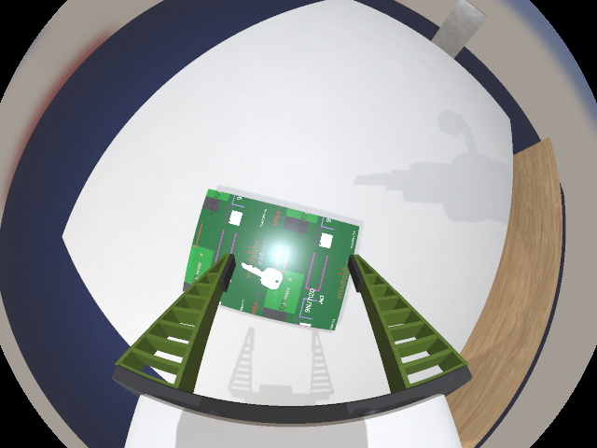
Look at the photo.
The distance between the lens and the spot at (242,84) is 25.3 cm.
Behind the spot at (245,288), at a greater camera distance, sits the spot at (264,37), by 7.5 cm.
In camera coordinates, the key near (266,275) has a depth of 20.4 cm.
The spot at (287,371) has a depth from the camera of 20.1 cm.
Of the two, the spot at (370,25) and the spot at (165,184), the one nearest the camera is the spot at (165,184).
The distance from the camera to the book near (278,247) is 21.2 cm.
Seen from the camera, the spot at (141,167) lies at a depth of 22.2 cm.
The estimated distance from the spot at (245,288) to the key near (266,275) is 2.8 cm.
